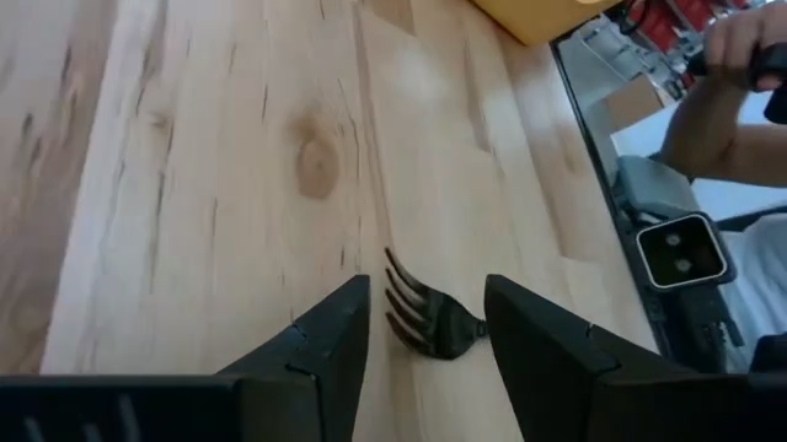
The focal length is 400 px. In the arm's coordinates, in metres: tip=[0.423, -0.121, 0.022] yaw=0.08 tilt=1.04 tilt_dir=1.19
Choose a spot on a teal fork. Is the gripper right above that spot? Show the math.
Teal fork: pixel (423, 322)
Going straight down, the gripper lands at: (368, 321)
Offset right in the image ~ 0.022 m
Offset up in the image ~ 0.003 m
Image right, in the arm's axes = (cos(yaw), sin(yaw)) = (cos(0.08), sin(0.08)) = (0.997, 0.080)
Image up, in the arm's axes = (-sin(yaw), cos(yaw)) = (-0.080, 0.997)
Move = offset right * image right + offset up * image up = 0.022 * (0.997, 0.080) + 0.003 * (-0.080, 0.997) = (0.022, 0.005) m
New position = tip + move = (0.423, -0.121) + (0.022, 0.005) = (0.445, -0.116) m
Length of the move = sqrt(0.022**2 + 0.005**2) = 0.023 m
Lined up (within 0.02 m)? 0.023 >= 0.02, so no
